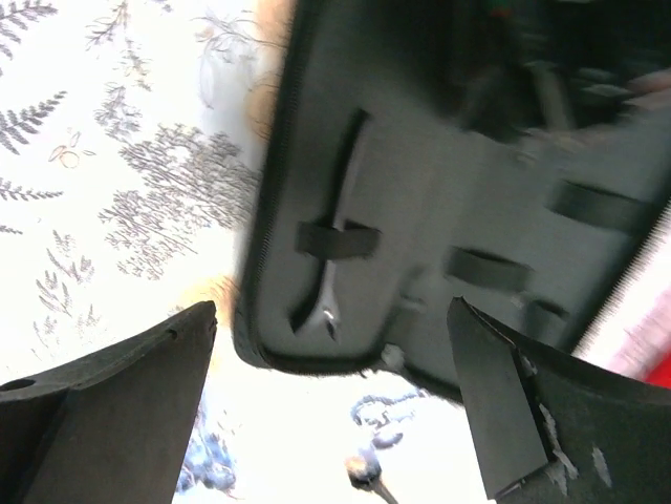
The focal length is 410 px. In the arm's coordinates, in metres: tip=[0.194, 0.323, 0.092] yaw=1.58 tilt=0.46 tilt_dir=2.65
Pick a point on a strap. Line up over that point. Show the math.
Strap: at (327, 244)
Spot straight below the gripper: (303, 236)
Error right in the picture: about 0.012 m
Error up in the picture: about -0.005 m
Picture right, in the arm's axes = (cos(yaw), sin(yaw)) = (cos(1.58), sin(1.58)) = (-0.009, 1.000)
Picture up, in the arm's axes = (-sin(yaw), cos(yaw)) = (-1.000, -0.009)
Move = error right * picture right + error up * picture up = 0.012 * (-0.009, 1.000) + (-0.005) * (-1.000, -0.009) = (0.005, 0.012) m
Target = tip + move = (0.194, 0.323) + (0.005, 0.012) = (0.199, 0.335) m
Length of the move = sqrt(0.005^2 + 0.012^2) = 0.013 m
Lined up before the move (within 0.02 m)? 0.013 < 0.02, so yes
